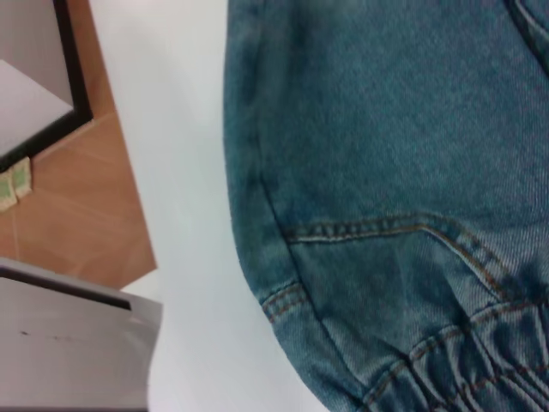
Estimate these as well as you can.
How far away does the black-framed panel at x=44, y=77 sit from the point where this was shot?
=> 1.261 m
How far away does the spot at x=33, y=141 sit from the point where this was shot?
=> 1.361 m
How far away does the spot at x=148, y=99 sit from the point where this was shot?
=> 0.355 m
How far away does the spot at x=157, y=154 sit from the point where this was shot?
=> 0.337 m
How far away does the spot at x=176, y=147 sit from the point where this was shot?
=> 0.333 m
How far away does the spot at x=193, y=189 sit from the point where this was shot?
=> 0.318 m
